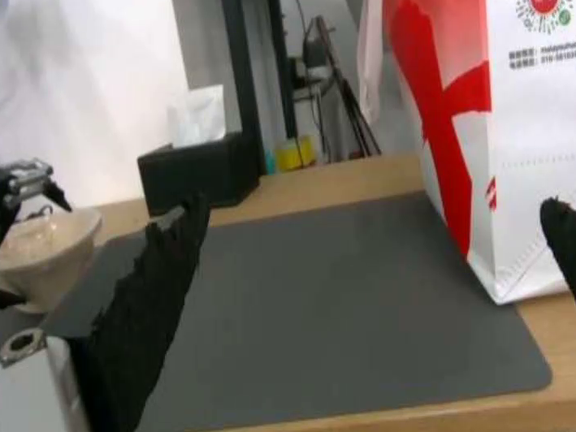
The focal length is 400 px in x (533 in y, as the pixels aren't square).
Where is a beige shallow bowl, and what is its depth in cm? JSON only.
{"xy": [22, 270], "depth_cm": 44.3}
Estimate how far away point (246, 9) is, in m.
1.182
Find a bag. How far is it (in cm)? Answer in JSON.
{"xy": [560, 42], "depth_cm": 31.4}
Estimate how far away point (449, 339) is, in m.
0.345
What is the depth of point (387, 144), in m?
3.295
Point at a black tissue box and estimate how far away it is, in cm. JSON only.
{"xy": [219, 170], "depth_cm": 75.5}
